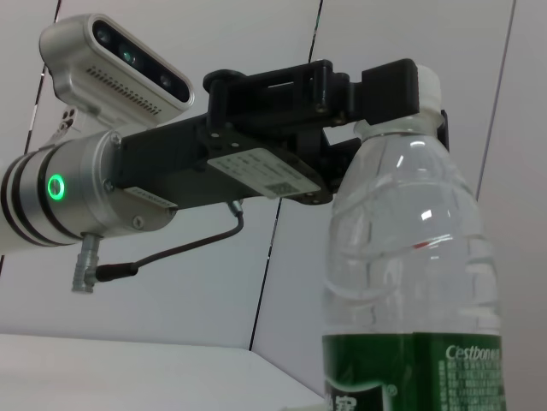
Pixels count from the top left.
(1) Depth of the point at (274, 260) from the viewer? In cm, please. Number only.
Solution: 88.1
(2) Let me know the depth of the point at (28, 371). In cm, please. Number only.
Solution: 58.0
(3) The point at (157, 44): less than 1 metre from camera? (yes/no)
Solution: Yes
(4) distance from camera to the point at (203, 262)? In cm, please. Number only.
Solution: 83.7
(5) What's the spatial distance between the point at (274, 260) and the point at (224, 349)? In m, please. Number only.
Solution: 0.168
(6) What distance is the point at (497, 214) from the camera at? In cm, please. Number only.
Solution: 54.2
